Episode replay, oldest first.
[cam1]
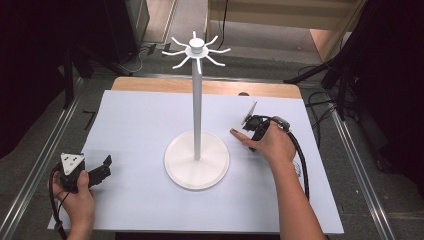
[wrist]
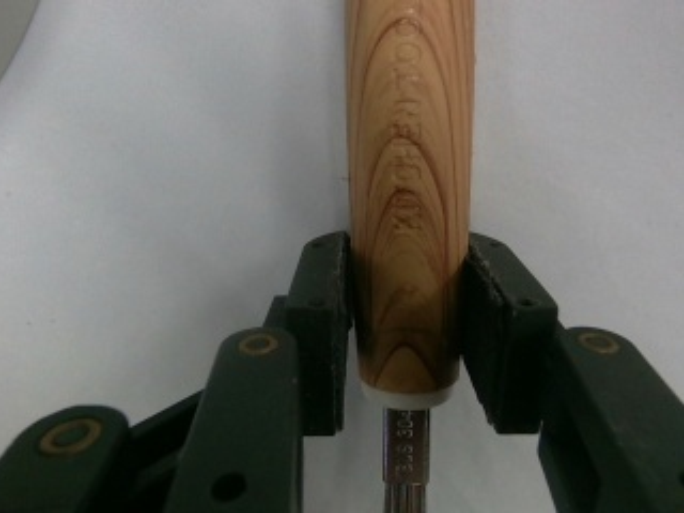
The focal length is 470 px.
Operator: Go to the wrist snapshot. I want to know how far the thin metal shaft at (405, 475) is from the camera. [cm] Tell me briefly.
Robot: The thin metal shaft at (405, 475) lies at roughly 8.8 centimeters from the camera.
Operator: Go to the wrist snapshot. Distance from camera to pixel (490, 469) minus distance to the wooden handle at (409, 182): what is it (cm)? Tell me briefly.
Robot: The depth gap between the wooden handle at (409, 182) and the farther pixel (490, 469) is 4.4 centimeters.
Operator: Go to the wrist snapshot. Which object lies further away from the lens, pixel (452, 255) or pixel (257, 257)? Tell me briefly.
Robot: Checking pixel (452, 255) against pixel (257, 257), the farther from the camera turns out to be pixel (257, 257).
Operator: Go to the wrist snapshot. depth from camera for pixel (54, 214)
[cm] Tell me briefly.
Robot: The estimated depth of pixel (54, 214) from the camera is 11.0 centimeters.
